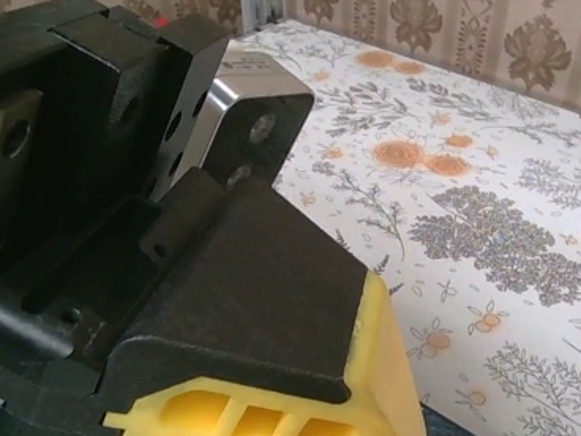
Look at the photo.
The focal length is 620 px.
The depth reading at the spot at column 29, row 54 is 8.2 cm.
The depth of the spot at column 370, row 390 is 10.0 cm.
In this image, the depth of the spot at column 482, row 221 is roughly 43.4 cm.
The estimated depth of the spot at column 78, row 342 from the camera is 8.8 cm.
